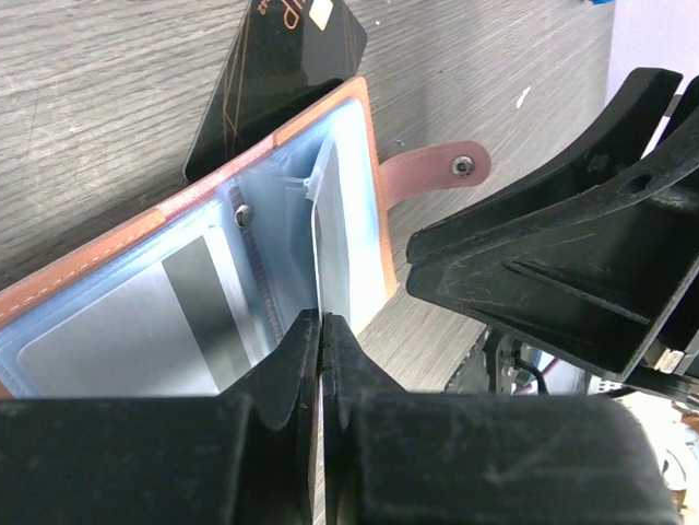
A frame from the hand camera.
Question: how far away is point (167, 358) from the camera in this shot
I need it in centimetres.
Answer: 12.7 centimetres

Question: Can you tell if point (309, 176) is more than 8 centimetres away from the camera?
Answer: yep

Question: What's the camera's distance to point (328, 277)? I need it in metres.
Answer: 0.155 metres

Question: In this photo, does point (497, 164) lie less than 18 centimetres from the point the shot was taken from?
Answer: nope

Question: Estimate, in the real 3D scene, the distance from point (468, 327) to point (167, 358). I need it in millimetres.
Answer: 248 millimetres

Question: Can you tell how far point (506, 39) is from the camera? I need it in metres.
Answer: 0.296 metres

